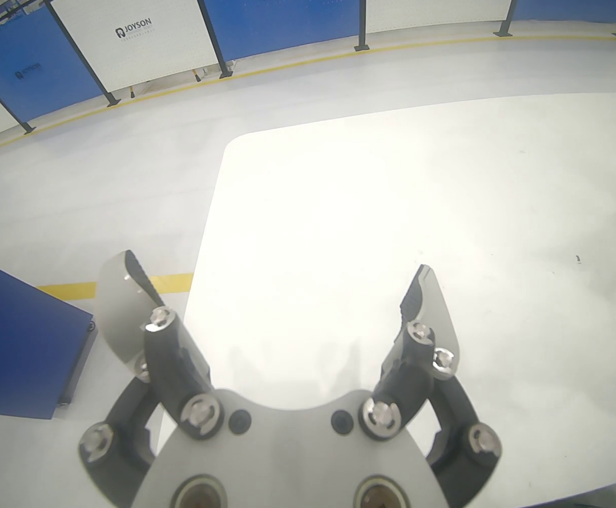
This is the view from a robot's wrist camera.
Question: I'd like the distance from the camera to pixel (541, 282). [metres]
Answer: Maybe 0.27 m.

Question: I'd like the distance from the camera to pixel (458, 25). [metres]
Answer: Maybe 2.32 m.

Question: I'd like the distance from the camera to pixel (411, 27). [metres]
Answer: Maybe 2.40 m.

